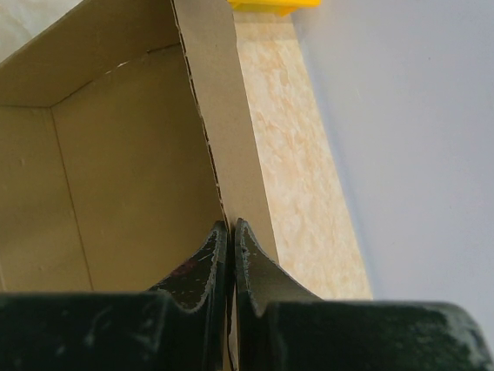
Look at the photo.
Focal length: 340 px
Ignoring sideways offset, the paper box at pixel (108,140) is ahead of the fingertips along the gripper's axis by 9.5 centimeters.
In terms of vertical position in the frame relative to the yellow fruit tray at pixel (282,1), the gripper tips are further down.
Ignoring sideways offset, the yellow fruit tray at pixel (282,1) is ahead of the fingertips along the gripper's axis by 39.5 centimeters.
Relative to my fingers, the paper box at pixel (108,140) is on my left.
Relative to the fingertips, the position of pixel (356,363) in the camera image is lower.
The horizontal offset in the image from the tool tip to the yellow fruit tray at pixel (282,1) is 6.0 centimeters to the right.
